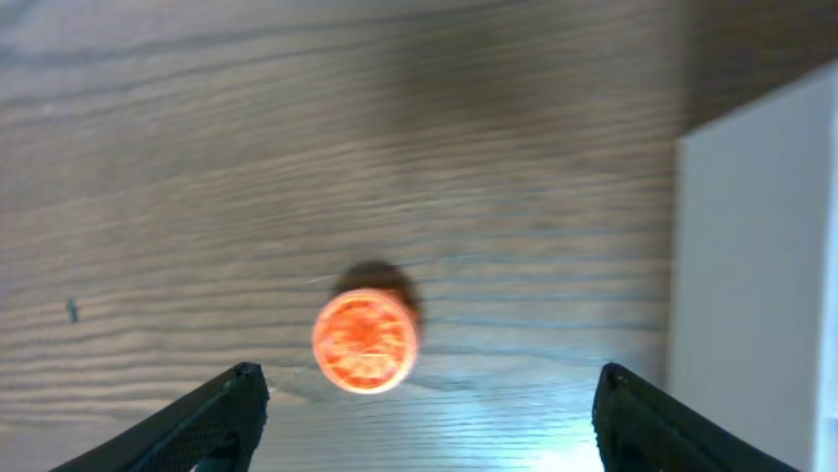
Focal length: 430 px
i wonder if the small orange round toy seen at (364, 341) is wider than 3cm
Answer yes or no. Yes
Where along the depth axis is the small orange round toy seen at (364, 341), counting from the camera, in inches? About 8in
